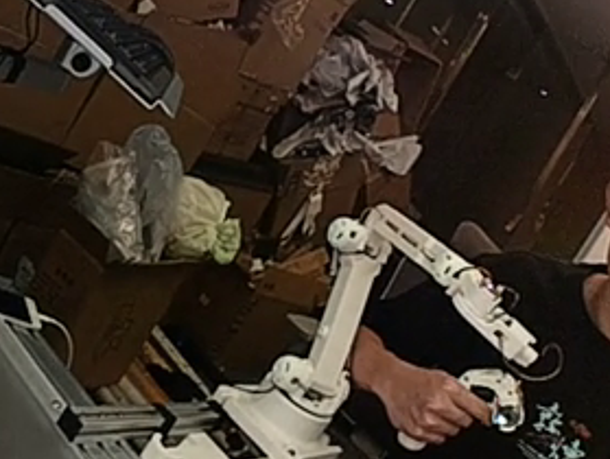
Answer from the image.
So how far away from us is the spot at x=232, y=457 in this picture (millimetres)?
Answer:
Around 866 mm.
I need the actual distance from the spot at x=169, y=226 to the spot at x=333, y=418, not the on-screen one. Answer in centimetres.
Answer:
115.6 cm or so.
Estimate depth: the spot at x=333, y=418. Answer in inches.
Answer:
39.8 in.
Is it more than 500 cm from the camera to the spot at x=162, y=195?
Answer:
no
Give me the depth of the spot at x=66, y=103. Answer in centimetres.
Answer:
About 208.0 cm.
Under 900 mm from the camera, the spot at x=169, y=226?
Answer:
no
